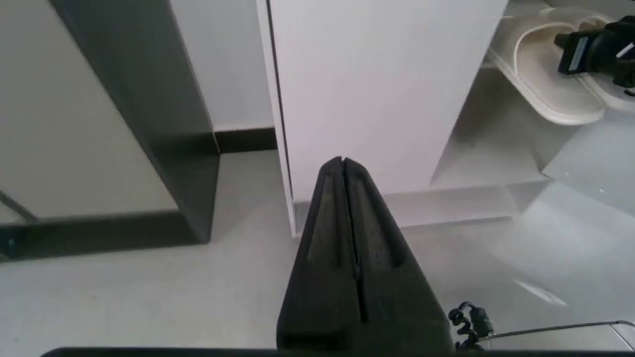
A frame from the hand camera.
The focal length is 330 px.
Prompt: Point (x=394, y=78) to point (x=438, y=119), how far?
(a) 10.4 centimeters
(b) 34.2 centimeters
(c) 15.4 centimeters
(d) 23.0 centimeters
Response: a

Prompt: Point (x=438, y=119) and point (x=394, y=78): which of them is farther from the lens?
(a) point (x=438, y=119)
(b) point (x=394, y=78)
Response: a

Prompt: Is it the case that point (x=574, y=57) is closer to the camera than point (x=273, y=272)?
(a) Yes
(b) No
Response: a

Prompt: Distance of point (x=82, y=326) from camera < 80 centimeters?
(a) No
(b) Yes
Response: b

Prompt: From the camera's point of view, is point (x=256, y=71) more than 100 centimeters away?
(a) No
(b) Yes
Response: a

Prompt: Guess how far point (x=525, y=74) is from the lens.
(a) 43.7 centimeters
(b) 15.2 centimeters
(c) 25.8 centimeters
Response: a

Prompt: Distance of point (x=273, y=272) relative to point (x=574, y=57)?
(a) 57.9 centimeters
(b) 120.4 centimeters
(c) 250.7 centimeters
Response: a

